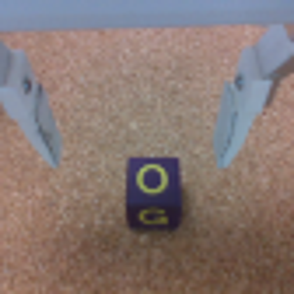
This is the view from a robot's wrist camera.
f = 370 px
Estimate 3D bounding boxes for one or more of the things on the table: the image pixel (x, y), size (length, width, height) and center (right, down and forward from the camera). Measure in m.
purple letter cube: [152, 183], [0.037, 0.034, 0.034], [0.004, 0.032, 0.245] m

